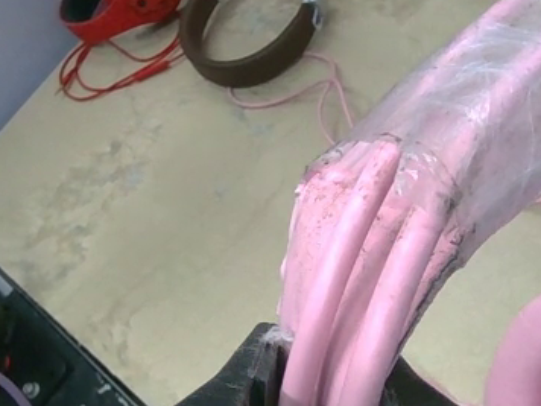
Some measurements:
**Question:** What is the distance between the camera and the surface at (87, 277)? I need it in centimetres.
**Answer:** 62 centimetres

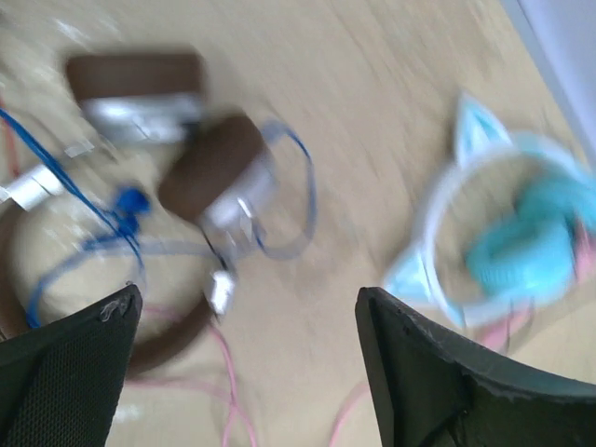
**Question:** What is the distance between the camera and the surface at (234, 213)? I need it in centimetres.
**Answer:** 23 centimetres

